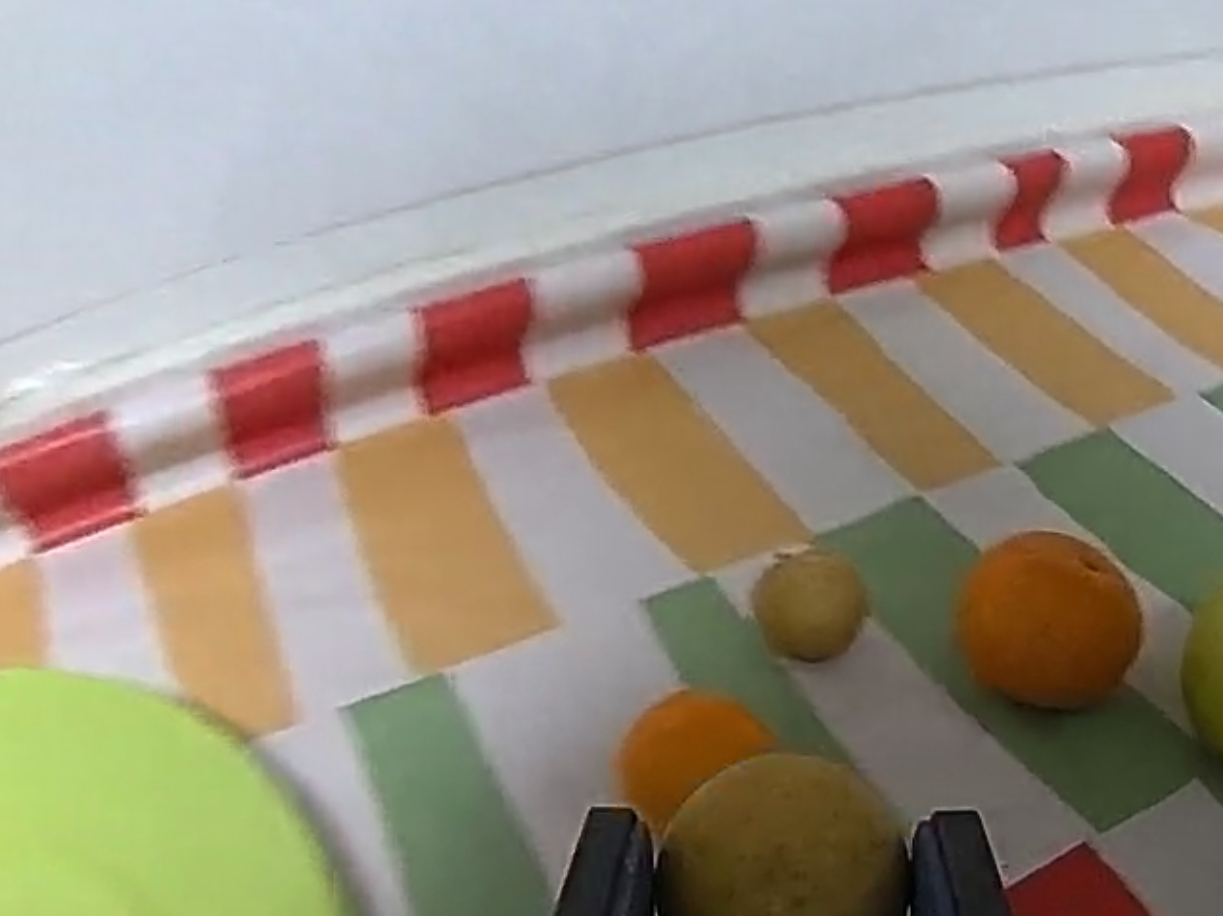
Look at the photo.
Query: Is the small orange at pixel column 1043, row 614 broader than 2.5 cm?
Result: yes
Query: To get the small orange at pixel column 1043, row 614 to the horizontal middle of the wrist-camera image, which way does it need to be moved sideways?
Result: left
